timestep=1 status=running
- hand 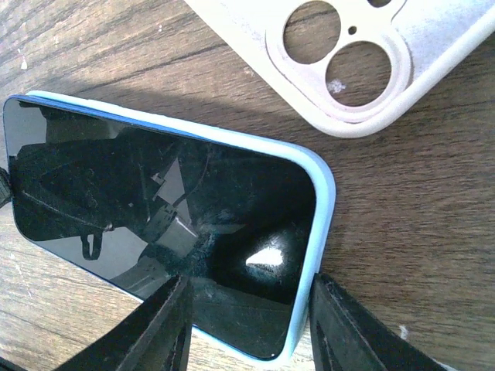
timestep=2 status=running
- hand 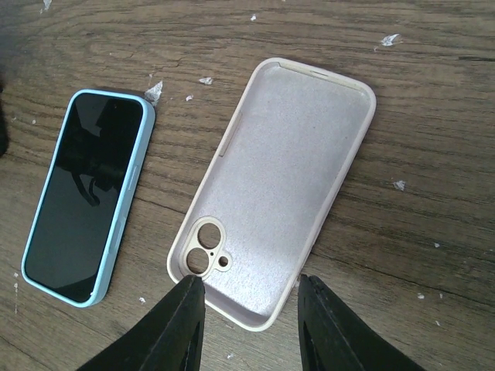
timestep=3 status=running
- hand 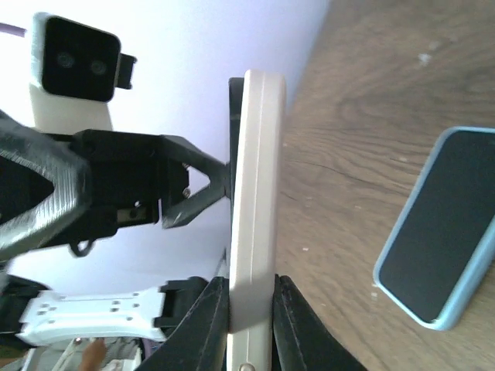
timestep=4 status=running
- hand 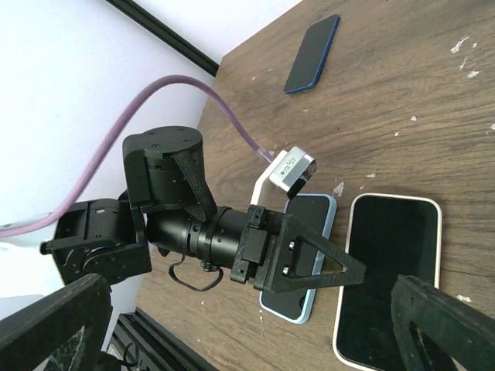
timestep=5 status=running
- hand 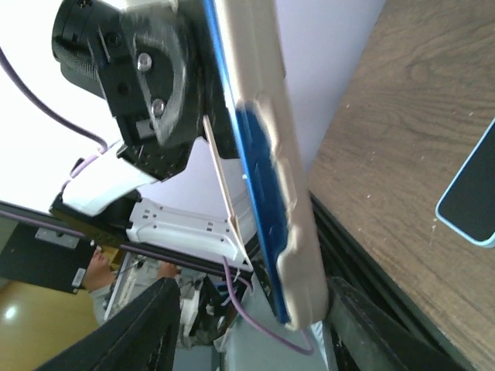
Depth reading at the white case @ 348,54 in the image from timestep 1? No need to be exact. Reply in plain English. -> From the look of it, the white case @ 348,54 in the image from timestep 1 is 8 cm from the camera.
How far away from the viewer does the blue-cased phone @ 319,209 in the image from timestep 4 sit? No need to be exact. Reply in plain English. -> Along the camera's viewing axis, the blue-cased phone @ 319,209 in the image from timestep 4 is 36 cm out.
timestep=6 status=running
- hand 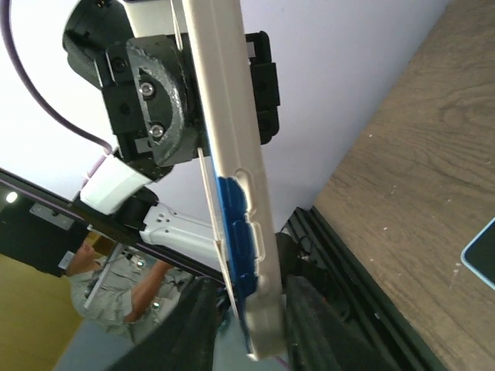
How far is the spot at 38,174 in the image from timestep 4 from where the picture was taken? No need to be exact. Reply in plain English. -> Measured from the camera, the spot at 38,174 in the image from timestep 4 is 65 cm away.
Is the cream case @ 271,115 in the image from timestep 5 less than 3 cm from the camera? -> no
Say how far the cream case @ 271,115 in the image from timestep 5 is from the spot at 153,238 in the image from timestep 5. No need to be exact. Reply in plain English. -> The actual distance between the cream case @ 271,115 in the image from timestep 5 and the spot at 153,238 in the image from timestep 5 is close to 46 cm.
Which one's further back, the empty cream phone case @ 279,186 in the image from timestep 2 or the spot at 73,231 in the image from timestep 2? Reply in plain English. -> From the camera's viewpoint, the farther of the empty cream phone case @ 279,186 in the image from timestep 2 and the spot at 73,231 in the image from timestep 2 is the spot at 73,231 in the image from timestep 2.
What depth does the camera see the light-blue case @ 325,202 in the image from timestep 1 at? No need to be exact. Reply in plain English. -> Along the camera's viewing axis, the light-blue case @ 325,202 in the image from timestep 1 is 8 cm out.
